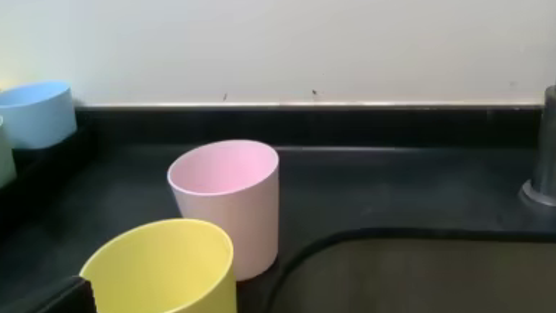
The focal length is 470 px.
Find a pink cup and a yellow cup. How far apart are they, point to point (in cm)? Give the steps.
Pink cup: pixel (225, 173), depth ≈ 36.0 cm
Yellow cup: pixel (157, 273), depth ≈ 26.4 cm
Offset across the image ≈ 5.3 cm
Depth offset = 36.0 - 26.4 = 9.6 cm
Total distance = √(offset across the image² + depth offset²) = √(5.3² + 9.6²) = 11.0 cm
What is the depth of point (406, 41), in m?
0.464
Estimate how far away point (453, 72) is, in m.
0.472
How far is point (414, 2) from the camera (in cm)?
44.7
